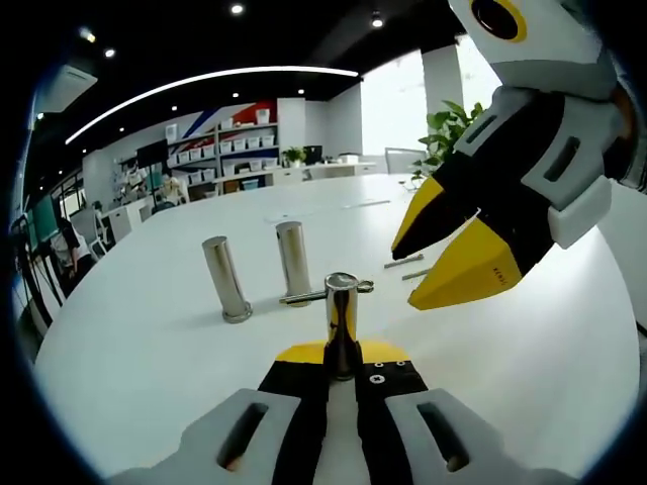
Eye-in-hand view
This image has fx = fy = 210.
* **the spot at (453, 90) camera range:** 185.9 cm
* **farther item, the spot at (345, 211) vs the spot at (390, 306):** the spot at (345, 211)
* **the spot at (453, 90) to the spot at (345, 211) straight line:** 279.7 cm
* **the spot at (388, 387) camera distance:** 6.4 cm
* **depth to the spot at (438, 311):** 15.0 cm
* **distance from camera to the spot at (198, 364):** 10.6 cm
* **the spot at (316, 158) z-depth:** 363.2 cm
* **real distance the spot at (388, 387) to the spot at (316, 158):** 396.1 cm
